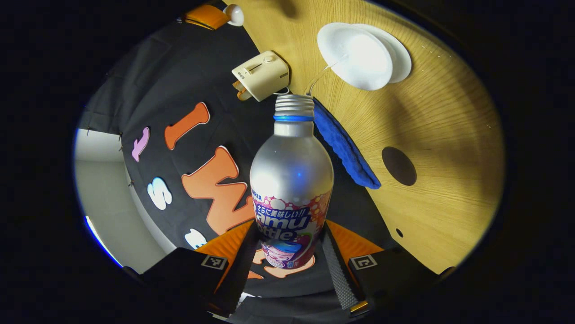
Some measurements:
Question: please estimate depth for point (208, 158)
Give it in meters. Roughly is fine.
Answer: roughly 0.56 meters

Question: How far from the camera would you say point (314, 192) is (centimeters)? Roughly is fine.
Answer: roughly 8 centimeters

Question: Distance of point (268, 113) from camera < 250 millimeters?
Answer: no

